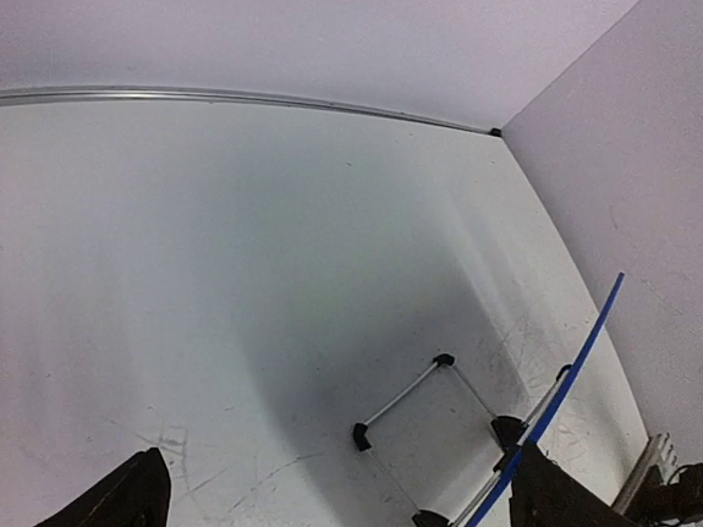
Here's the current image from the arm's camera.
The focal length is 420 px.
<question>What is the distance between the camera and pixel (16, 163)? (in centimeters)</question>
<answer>29.7 centimeters</answer>
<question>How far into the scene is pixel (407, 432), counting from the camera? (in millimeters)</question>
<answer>379 millimeters</answer>
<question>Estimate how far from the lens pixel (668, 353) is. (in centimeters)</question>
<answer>62.4 centimeters</answer>
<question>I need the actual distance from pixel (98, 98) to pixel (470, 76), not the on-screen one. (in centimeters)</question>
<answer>57.7 centimeters</answer>
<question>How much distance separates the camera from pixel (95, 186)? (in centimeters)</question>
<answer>33.4 centimeters</answer>
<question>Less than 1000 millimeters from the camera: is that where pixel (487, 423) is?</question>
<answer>yep</answer>
